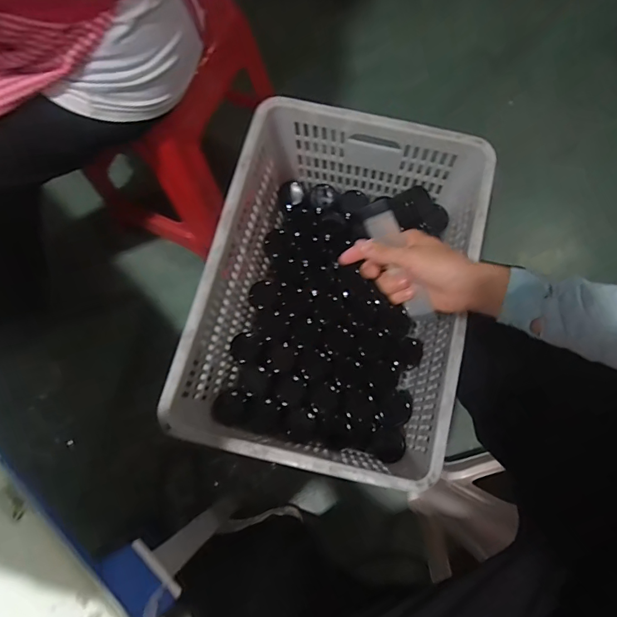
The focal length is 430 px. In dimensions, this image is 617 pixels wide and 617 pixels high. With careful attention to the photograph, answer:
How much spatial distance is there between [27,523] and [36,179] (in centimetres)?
63.3

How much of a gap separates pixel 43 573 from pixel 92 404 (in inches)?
20.46

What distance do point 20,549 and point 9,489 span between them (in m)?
0.049

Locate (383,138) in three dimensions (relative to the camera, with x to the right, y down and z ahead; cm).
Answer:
(13.8, -30.6, 77.0)

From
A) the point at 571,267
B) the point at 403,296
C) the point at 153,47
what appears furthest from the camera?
the point at 571,267

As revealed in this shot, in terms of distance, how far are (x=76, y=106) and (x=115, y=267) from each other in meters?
0.476

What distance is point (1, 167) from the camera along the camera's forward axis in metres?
0.751

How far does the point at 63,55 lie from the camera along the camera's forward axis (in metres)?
0.482

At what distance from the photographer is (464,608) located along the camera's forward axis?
1.329 ft

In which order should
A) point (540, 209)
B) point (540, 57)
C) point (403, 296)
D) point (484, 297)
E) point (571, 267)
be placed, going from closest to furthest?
point (484, 297) < point (403, 296) < point (571, 267) < point (540, 209) < point (540, 57)

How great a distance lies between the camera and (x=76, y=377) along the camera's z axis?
33.26 inches

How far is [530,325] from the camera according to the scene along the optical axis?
0.357 m

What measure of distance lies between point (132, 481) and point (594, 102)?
5.199 feet

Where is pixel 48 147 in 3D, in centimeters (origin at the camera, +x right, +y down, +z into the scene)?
(-45.2, -28.1, 78.5)

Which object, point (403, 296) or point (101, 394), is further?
point (101, 394)

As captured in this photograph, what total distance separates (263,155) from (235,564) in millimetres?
691

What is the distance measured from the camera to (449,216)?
3.022 ft

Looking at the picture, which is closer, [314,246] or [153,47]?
[153,47]

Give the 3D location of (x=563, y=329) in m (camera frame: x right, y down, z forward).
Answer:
(0.211, 0.018, 0.341)

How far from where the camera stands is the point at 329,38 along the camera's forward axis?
1155 millimetres

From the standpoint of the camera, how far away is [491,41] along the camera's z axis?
1170mm

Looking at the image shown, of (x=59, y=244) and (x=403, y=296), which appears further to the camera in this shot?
(x=59, y=244)

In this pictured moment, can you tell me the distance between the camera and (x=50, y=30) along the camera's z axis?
46.9cm
